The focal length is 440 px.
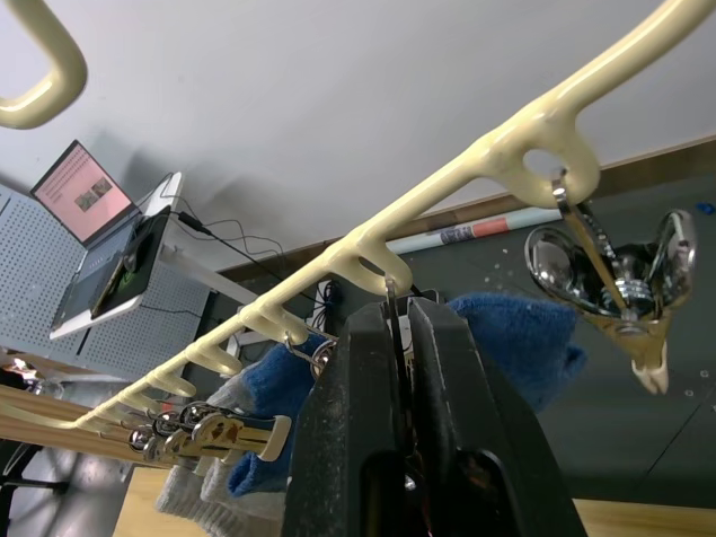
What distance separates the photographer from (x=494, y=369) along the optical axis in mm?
71

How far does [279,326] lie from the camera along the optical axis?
0.132 metres

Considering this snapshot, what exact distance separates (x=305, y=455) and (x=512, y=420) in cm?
3.0

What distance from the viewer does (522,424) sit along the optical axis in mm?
63

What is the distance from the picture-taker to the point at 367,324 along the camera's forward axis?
0.082 meters

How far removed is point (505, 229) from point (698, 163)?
0.413 metres

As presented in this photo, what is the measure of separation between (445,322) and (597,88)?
0.163 ft

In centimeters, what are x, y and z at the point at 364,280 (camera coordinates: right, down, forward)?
(0.2, 0.3, 11.9)

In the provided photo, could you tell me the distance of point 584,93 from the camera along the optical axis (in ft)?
0.258

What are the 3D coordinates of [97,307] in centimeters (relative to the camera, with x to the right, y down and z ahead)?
(-63.6, 9.5, 107.4)

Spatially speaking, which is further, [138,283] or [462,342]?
[138,283]

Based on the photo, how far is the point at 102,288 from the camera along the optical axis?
108.7 centimetres

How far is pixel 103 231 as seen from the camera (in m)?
1.250

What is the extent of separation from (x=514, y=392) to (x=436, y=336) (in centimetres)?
1.6

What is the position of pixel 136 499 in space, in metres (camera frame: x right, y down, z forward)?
(-0.315, 0.329, 0.626)

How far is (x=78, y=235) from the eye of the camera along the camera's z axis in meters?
1.316

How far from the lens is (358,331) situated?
80 mm

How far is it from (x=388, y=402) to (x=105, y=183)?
4.153 feet

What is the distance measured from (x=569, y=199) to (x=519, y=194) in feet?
0.035
